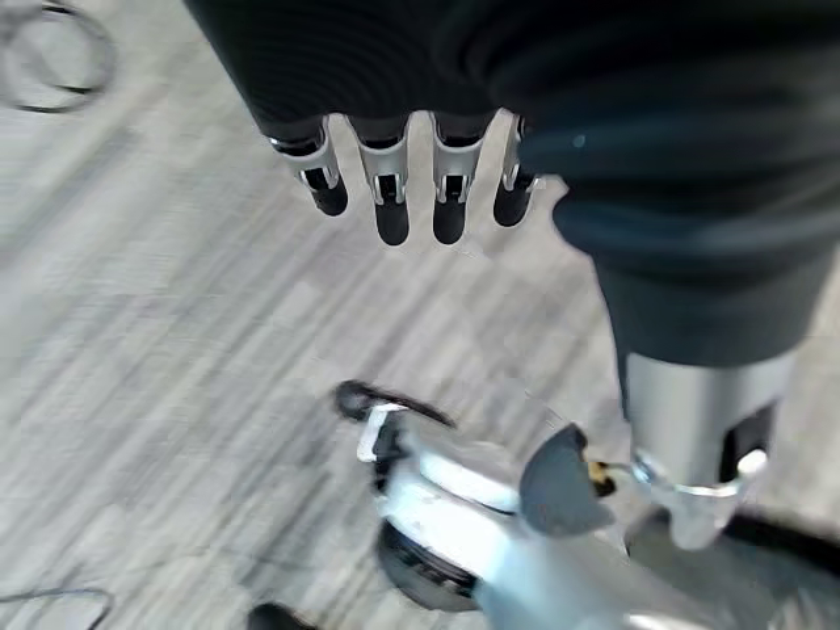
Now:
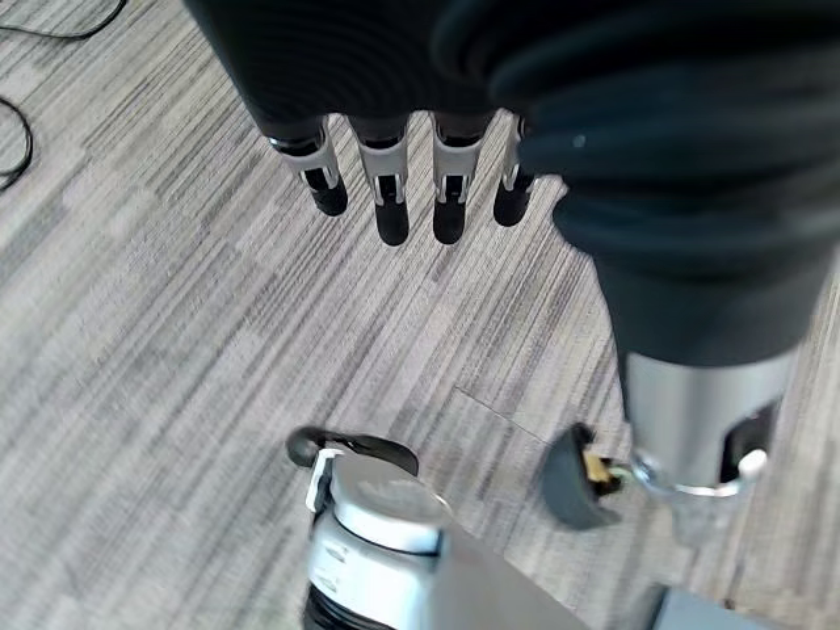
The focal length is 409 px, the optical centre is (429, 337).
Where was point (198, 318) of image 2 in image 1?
[262, 261]
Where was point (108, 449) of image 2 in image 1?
[165, 375]
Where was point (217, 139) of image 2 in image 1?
hidden
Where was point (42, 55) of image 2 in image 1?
out of view
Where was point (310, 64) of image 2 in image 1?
on the gripper
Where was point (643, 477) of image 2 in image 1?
on the gripper
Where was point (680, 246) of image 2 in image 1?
on the gripper
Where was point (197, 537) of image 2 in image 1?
[241, 468]
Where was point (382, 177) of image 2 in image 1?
on the gripper
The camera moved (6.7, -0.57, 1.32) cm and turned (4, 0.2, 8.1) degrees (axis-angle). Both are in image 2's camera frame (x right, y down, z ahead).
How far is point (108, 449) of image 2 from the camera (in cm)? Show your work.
In image 1: (165, 375)
Lens distortion: small
Corrected for the turn = (165, 375) rotated by (-4, -0.2, -8.1) degrees = (170, 442)
Parallax in x = 170 − 108 = 62 px
Pixels from centre = 170 − 429 = -259 px
Depth = (focal length × move right − pixels from centre × move ahead) ÷ parallax = (409 × 6.7 − (-259) × 1.32) ÷ 62 = (2740.3 − (-341.88)) ÷ 62 = 3082.18 ÷ 62 = 49.7 cm
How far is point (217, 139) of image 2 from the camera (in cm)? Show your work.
In image 1: hidden, so can't triangulate
Depth by eye ≈ 56.5 cm
